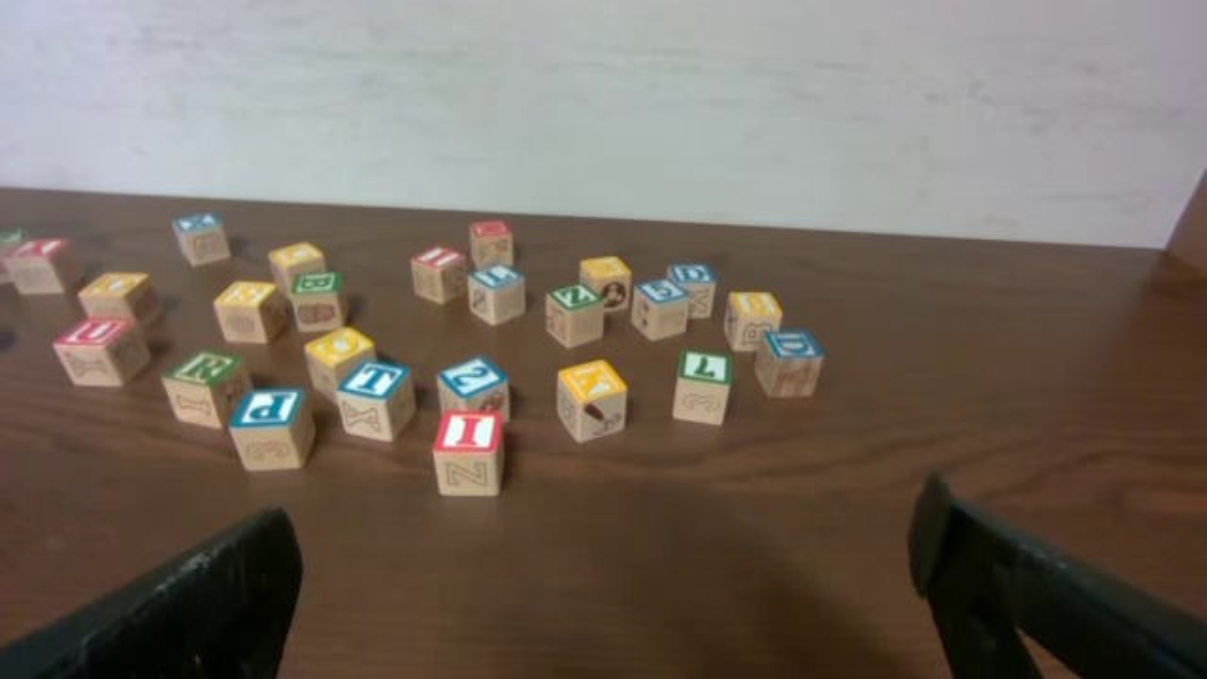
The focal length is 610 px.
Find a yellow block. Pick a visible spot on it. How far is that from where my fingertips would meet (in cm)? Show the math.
Where the fingertips would meet: at (596, 561), depth ≈ 9.5 cm
Yellow block: at (593, 380), depth ≈ 33.7 cm
Ahead = object depth − fingertip depth = 33.7 − 9.5 = 24.2 cm
Right of the fingertips ≈ -0.2 cm
Down from the fingertips ≈ -1.1 cm
Total distance = √(ahead² + right² + down²) = √(24.2² + (-0.2)² + (-1.1)²) = 24.2 cm
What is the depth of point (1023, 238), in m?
0.602
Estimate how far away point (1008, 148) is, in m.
0.557
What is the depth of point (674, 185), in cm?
58.5
